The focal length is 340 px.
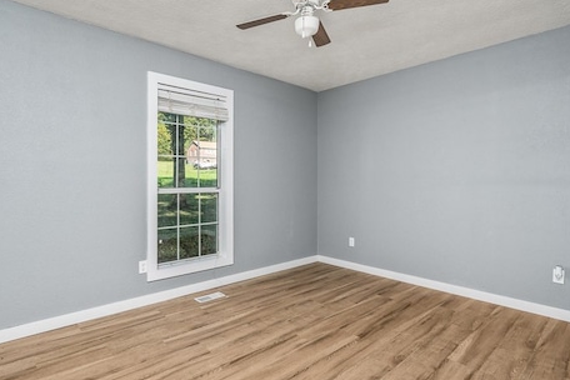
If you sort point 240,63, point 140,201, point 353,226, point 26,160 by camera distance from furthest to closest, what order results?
point 353,226
point 240,63
point 140,201
point 26,160

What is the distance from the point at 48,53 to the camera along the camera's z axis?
2673 mm

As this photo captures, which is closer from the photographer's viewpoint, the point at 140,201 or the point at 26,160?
the point at 26,160

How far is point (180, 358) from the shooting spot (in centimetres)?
236

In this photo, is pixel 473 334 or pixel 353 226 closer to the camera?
pixel 473 334

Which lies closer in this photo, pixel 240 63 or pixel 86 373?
pixel 86 373

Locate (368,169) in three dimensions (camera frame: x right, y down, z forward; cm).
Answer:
(110, -28, 456)

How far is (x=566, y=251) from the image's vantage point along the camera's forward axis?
10.1ft

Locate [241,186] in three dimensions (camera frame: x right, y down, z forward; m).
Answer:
(-0.54, -0.05, 4.16)

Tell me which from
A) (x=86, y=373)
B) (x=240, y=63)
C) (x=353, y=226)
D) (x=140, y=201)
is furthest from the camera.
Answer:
(x=353, y=226)

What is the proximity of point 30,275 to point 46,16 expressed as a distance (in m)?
2.09

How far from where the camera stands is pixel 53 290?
2.75 m

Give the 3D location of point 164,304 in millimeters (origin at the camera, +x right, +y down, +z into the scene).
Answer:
(-1191, 1119, 3344)

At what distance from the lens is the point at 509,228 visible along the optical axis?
3.41 metres

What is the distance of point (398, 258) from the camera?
4275mm

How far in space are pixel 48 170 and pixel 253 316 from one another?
2127mm

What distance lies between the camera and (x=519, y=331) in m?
2.88

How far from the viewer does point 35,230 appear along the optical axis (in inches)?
104

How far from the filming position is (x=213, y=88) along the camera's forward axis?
3.79 m

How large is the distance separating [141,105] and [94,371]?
2252 millimetres

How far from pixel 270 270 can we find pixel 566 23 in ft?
12.9

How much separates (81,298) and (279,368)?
1.84 m

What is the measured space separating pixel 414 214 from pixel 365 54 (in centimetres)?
194
